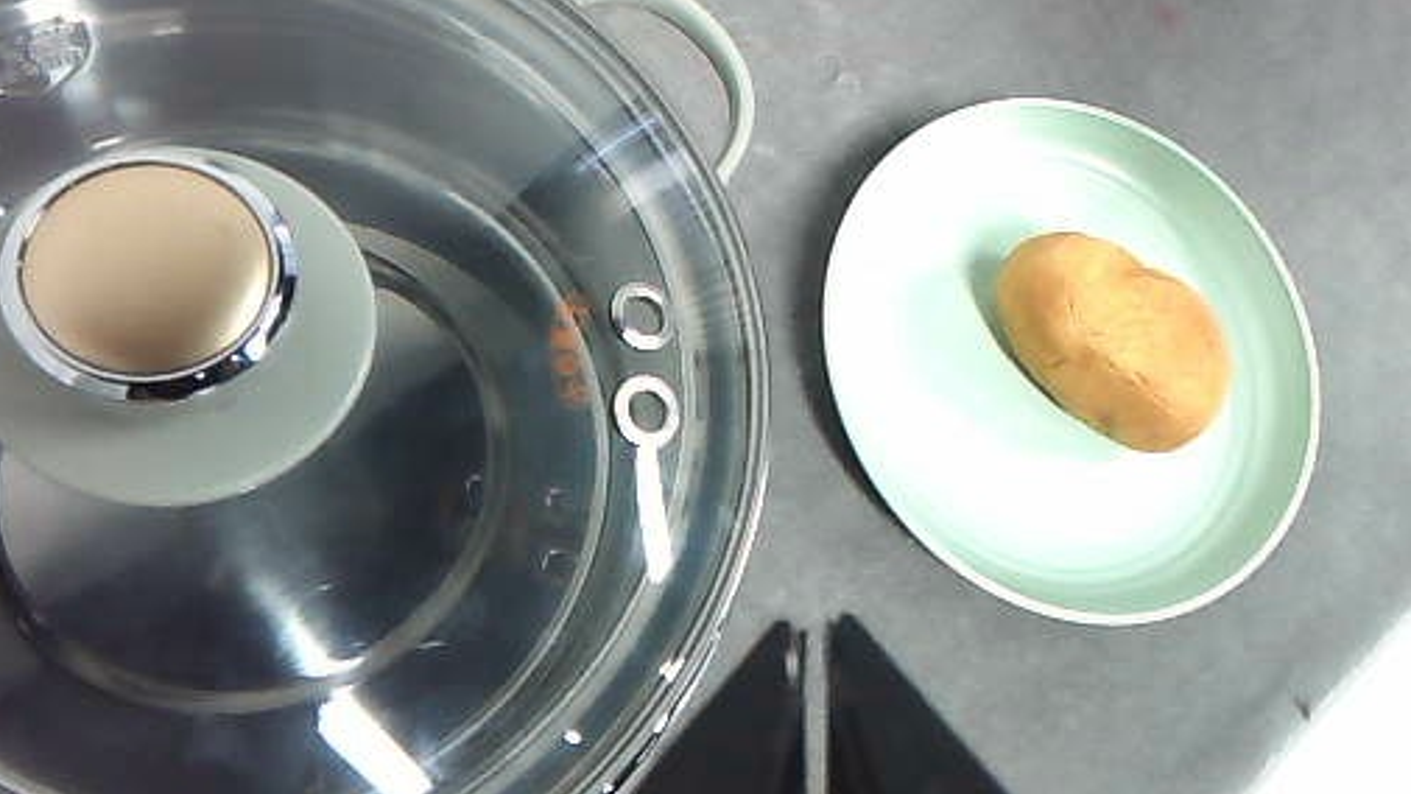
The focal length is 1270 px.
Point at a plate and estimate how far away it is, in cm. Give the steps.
Position in the image: (1085, 529)
Edge pixels: (1071, 104), (1071, 619)
Size in pixels = 619 - 104 = 515 px
Physical size: about 20.3 cm
Depth = focal length * physical size / size in pixels = 1270 * 20.3 / 515 = 50.1 cm
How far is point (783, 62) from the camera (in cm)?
50.3
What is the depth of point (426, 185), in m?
0.378
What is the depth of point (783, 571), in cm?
44.1
